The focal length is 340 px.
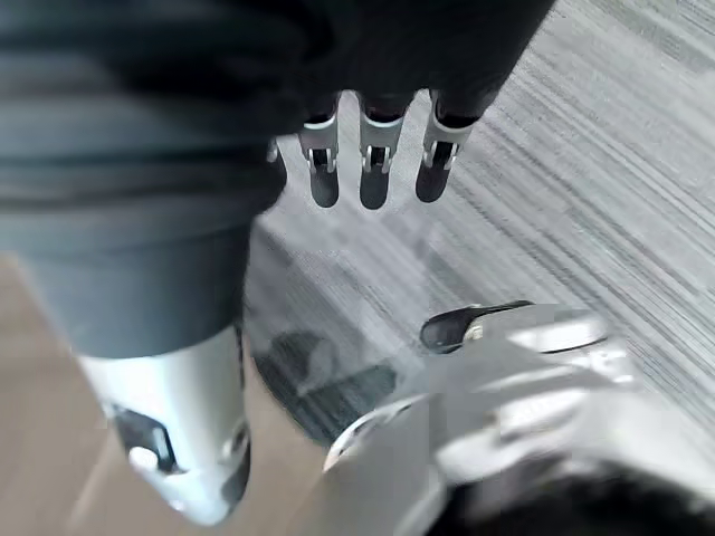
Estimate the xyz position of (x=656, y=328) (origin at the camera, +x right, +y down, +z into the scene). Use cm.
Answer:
(50.6, 7.8, 55.0)

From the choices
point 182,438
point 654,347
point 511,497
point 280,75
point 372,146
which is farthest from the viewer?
point 654,347

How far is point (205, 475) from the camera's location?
0.277ft

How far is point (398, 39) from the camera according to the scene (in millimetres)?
61

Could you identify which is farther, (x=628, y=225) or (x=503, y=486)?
(x=628, y=225)

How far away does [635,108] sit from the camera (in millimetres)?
603

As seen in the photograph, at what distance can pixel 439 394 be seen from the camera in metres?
0.156

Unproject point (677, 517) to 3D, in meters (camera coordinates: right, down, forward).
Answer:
(0.122, 0.088, 0.120)

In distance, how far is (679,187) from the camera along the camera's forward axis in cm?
57.1

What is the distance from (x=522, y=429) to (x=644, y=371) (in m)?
0.589

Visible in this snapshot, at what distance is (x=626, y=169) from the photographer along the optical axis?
0.591m

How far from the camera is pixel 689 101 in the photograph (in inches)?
23.18

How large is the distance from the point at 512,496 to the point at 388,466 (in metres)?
0.048

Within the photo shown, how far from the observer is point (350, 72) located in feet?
0.210

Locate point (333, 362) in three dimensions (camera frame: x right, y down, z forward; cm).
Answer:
(-2.9, 15.7, 65.3)

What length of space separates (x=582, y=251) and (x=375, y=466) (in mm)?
608

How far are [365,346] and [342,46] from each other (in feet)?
1.995

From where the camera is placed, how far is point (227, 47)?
1.83 inches

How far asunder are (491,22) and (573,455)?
0.149 m

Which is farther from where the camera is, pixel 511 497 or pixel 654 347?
pixel 654 347

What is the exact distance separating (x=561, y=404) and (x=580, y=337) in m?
0.115

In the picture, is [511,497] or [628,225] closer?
[511,497]

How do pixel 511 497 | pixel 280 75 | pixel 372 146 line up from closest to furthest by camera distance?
pixel 280 75 < pixel 511 497 < pixel 372 146
